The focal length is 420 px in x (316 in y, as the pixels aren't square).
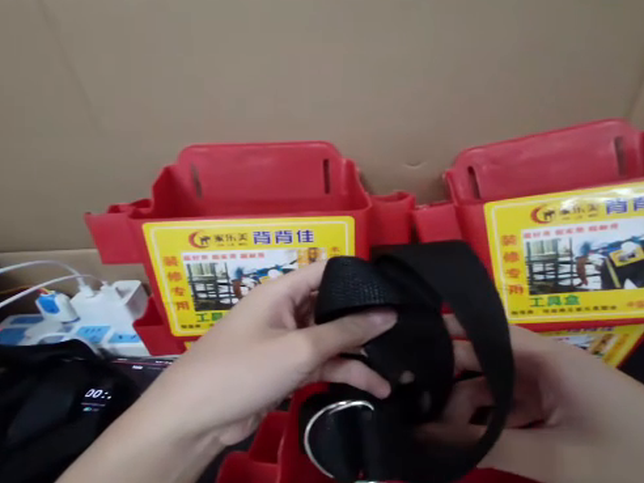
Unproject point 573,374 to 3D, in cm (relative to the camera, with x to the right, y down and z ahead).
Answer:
(8.4, 5.9, 13.4)

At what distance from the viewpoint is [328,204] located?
36.0 centimetres

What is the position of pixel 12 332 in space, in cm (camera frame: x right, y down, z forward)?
(-34.0, 13.3, 45.6)

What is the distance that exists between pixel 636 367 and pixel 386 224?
376 millimetres

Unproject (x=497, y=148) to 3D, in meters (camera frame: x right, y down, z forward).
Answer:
(0.141, -0.098, 0.343)

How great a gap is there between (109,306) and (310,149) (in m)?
0.27

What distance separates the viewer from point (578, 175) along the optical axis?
328 mm

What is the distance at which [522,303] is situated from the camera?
260 millimetres

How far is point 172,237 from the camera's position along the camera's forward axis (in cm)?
25.4

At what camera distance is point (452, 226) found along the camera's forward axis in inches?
10.76

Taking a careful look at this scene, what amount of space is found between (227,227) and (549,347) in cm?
18.6

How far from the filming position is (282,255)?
0.26m

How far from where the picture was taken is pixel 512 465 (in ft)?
0.42

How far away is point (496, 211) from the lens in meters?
0.25

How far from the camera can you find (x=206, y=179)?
1.126 feet
